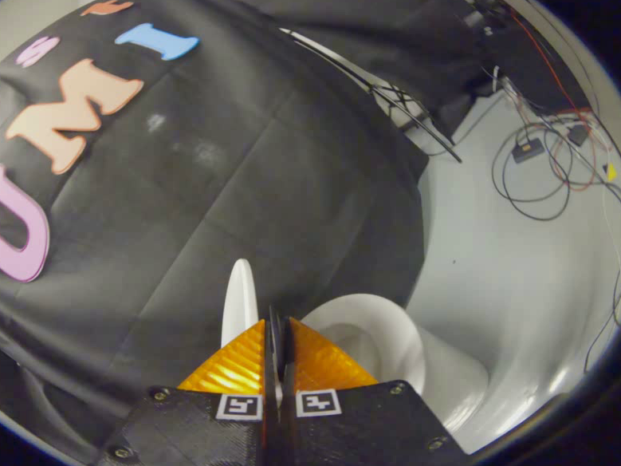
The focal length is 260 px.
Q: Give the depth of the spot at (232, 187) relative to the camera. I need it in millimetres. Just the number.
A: 638
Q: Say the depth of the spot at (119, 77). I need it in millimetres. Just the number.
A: 490
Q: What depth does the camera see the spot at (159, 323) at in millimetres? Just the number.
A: 552
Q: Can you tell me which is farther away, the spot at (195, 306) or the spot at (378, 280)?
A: spot at (378, 280)
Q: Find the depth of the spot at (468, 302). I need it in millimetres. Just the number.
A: 612
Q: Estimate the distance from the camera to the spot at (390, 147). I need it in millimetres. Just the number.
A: 882
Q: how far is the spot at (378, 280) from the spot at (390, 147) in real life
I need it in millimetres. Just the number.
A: 537
